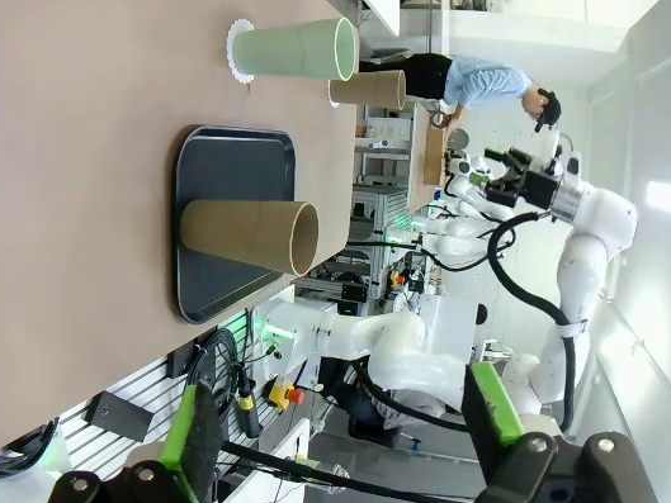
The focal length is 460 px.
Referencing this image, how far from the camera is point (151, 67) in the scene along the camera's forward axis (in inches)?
17.82

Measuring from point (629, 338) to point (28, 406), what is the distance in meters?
4.115

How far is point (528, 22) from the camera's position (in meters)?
3.567

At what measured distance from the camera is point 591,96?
4.331m

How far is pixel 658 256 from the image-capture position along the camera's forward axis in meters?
3.045

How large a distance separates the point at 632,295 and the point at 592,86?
2.366 m

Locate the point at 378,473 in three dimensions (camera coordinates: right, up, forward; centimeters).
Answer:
(39.8, -194.4, 370.0)

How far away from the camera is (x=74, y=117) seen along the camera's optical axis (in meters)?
0.366

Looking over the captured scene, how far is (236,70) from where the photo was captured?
24.29 inches

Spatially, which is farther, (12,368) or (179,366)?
(179,366)

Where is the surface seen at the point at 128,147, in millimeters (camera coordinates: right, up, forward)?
(-218, 111, 445)

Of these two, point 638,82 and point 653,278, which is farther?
point 638,82

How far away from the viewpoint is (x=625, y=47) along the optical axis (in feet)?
11.491

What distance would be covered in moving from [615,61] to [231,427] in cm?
460.2

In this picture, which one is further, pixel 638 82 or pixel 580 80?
pixel 580 80

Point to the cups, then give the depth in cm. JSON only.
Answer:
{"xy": [291, 51], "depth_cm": 56.6}

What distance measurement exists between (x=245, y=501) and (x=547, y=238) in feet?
14.066

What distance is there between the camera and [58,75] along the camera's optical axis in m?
0.337
